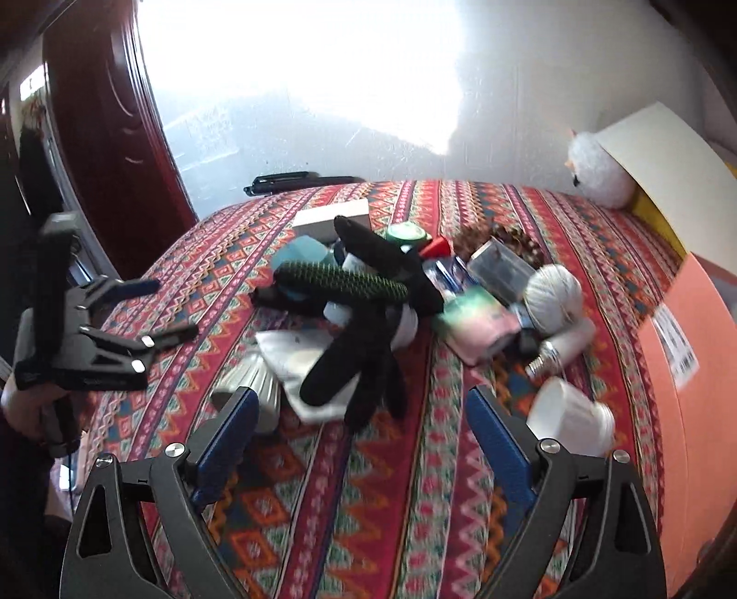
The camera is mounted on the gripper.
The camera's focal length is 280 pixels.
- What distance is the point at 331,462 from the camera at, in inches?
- Roughly 7.8 in from the viewpoint.
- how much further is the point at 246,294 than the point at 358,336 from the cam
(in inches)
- The point at 246,294 sits 7.6 in further back.
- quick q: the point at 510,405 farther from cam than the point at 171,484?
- Yes
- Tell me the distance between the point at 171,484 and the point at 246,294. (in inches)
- The distance is about 13.4 in.
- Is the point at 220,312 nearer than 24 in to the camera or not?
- Yes
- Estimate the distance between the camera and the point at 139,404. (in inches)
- 9.9 in.
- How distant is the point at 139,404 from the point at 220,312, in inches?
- 6.6 in or so.
